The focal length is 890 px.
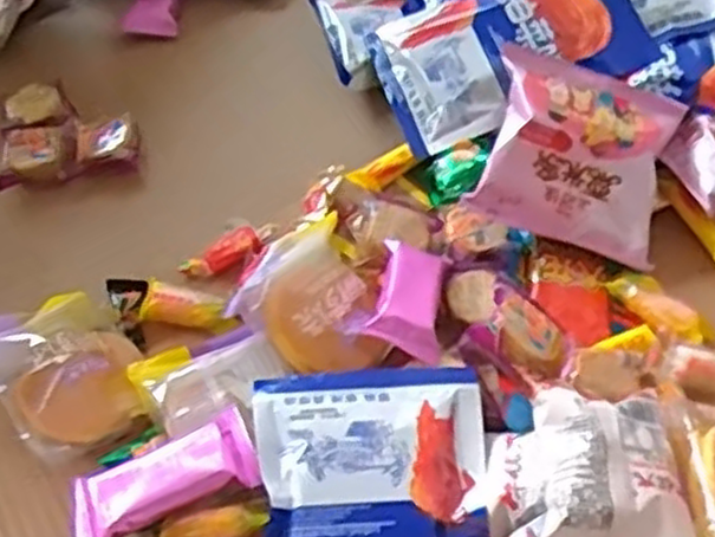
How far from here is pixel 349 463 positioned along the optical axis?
0.438 meters

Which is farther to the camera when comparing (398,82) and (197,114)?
(197,114)

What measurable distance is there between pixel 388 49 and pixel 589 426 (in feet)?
1.106

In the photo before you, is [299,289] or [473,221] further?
[473,221]

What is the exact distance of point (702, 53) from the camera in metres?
0.589

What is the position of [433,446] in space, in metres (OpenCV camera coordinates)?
(0.038, 0.089, 0.442)

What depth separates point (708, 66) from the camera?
585 mm

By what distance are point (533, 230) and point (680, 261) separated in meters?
0.099

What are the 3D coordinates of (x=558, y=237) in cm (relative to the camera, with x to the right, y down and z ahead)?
(12.2, -1.9, 54.2)

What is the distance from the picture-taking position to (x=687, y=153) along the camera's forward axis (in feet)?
1.838

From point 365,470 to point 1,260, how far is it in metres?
0.458

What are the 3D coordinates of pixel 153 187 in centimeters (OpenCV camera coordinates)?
(-17.0, -6.7, 74.1)

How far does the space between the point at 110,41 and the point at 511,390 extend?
446 millimetres

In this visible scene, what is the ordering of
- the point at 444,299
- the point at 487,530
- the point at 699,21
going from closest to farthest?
the point at 487,530
the point at 444,299
the point at 699,21

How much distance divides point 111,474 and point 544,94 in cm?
33.0

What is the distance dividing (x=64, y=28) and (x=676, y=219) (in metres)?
0.524

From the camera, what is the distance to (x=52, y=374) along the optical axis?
47.5 centimetres

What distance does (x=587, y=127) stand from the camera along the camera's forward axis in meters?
0.534

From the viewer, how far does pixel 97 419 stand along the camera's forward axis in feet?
1.585

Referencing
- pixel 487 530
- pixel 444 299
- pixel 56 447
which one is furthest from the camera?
pixel 444 299

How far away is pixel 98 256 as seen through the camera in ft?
2.500

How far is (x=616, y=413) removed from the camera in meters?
0.421

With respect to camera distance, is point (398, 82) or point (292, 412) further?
point (398, 82)
